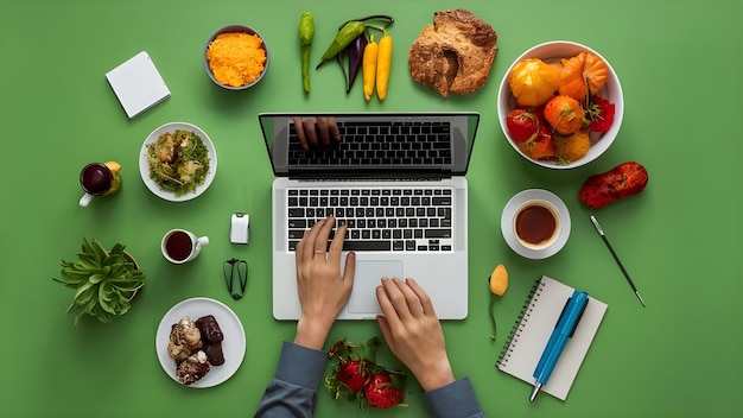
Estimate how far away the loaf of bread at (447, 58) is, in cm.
139.6
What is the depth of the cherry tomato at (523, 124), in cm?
127.3
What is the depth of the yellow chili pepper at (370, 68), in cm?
140.1
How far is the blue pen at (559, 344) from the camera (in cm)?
135.0
